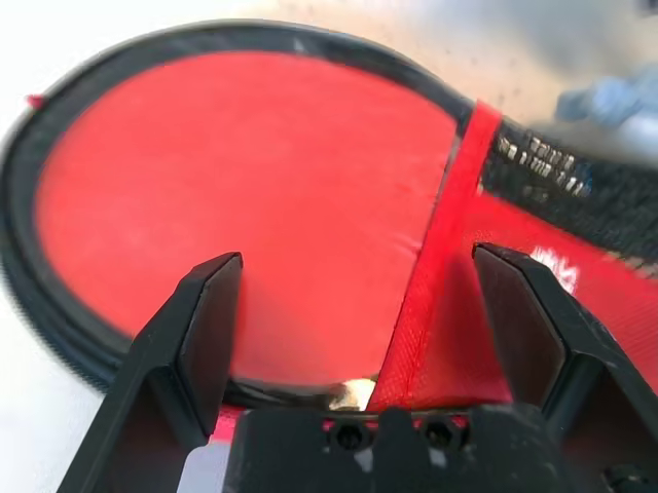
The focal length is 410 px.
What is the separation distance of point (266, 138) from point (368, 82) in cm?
5.5

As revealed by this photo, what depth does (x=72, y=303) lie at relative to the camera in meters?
0.125

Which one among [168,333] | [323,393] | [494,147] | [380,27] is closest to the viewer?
[168,333]

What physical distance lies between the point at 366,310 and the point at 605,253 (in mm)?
82

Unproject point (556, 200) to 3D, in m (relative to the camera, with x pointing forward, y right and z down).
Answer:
(0.145, 0.082, -0.017)

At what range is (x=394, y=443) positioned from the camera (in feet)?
0.192

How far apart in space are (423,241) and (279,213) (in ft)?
0.167

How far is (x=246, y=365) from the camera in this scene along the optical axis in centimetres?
11.6

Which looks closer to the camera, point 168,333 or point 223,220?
point 168,333

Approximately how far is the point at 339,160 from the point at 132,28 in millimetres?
134

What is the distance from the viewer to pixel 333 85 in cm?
17.9

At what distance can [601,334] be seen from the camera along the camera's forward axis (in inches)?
3.00

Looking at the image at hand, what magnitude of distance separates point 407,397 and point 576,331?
0.164 ft

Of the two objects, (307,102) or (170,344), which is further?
(307,102)

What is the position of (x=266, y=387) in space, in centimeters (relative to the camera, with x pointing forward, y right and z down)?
(11.4, -1.7, 3.9)

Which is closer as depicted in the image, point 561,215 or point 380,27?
point 561,215

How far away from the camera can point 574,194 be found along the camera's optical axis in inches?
5.74

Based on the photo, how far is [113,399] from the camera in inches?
2.66

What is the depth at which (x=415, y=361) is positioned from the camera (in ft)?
0.381

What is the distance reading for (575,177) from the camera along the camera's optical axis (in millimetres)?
149

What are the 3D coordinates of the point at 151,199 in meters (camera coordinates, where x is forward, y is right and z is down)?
(0.147, -0.064, -0.018)

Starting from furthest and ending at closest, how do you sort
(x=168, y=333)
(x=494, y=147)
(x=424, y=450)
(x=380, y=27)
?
1. (x=380, y=27)
2. (x=494, y=147)
3. (x=168, y=333)
4. (x=424, y=450)

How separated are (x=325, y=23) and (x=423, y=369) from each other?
0.190 metres
